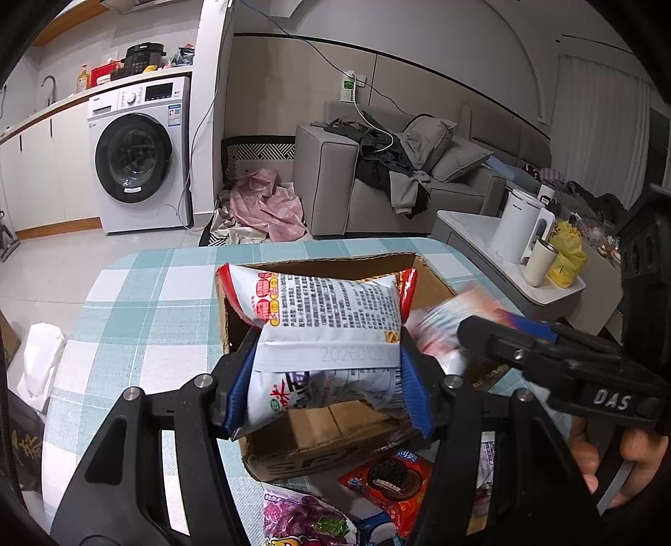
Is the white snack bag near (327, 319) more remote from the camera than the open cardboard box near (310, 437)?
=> No
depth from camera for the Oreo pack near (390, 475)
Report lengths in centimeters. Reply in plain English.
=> The depth of the Oreo pack near (390, 475) is 16.8cm.
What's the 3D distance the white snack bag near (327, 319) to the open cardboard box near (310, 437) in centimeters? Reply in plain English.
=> Between the white snack bag near (327, 319) and the open cardboard box near (310, 437), the distance is 18.4cm.
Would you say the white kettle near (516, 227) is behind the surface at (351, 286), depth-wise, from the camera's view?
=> Yes
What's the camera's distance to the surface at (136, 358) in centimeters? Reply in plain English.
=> Relative to the camera, the surface at (136, 358) sits at a depth of 25.3cm.
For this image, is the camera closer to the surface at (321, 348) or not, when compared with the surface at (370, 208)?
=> Yes
